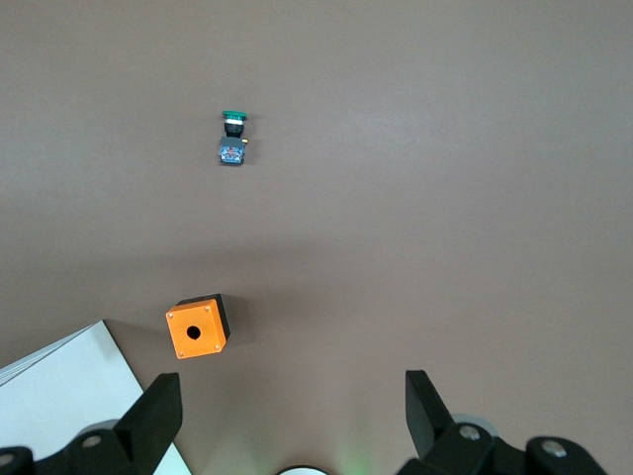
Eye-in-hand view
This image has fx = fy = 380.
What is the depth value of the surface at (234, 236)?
About 0.630m.
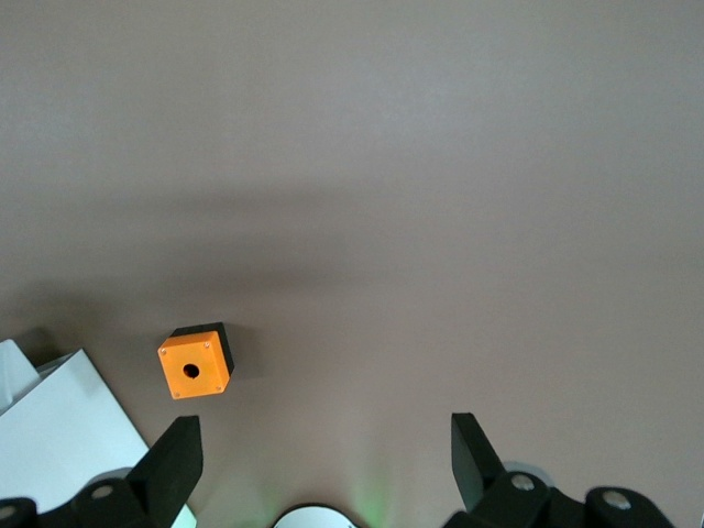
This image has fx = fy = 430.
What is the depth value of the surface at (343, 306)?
About 0.610m.
